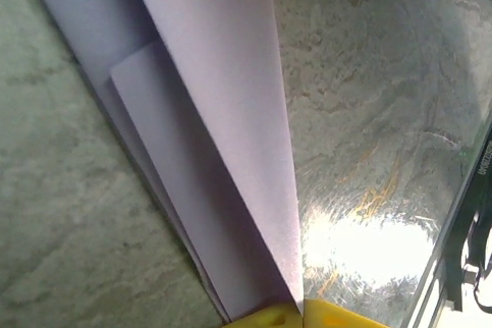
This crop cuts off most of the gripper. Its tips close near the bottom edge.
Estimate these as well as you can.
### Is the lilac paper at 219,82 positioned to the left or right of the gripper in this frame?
left

